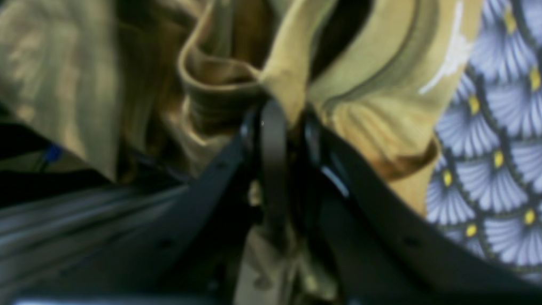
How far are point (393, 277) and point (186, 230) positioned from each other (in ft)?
0.136

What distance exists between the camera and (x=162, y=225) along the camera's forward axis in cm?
6.6

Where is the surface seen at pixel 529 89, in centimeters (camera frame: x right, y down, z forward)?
(12.1, -3.0, 12.7)

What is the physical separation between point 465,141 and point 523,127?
25 mm

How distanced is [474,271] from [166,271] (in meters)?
0.053

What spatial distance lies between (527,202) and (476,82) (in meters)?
0.063

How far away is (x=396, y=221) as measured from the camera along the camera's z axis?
0.205 ft

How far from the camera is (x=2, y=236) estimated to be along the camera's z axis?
286mm

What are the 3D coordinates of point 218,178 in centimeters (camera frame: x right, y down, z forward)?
(-1.4, 0.7, 8.1)

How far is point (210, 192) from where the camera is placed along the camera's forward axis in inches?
2.98

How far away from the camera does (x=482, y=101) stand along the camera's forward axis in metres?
0.135

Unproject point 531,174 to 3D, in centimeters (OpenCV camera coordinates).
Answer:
(12.5, 1.1, 13.2)

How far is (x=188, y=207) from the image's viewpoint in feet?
0.233

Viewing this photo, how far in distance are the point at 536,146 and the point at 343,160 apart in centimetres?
11.4

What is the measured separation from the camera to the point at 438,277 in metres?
0.048

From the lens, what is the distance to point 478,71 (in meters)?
0.134

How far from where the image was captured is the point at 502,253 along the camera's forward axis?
0.140 metres
